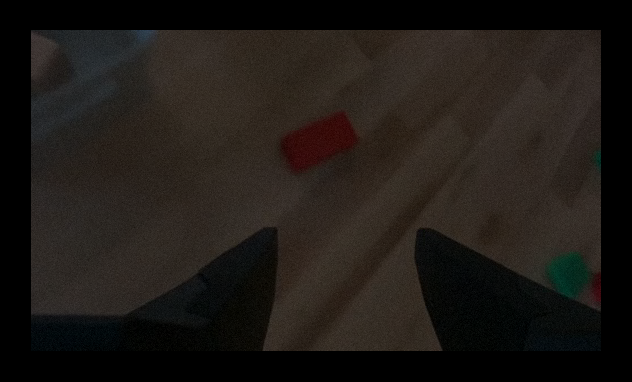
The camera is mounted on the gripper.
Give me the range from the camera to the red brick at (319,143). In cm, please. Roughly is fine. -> 30 centimeters
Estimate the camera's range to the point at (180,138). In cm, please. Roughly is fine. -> 27 centimeters
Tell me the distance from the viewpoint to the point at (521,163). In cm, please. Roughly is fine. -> 39 centimeters
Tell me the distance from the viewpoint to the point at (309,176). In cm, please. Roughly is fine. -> 30 centimeters
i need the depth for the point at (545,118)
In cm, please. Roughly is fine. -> 42 centimeters
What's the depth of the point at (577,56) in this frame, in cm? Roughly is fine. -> 46 centimeters
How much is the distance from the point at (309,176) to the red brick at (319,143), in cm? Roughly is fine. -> 3 centimeters
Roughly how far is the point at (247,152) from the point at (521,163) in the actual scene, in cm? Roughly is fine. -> 29 centimeters
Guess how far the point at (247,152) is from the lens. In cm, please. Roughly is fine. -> 29 centimeters
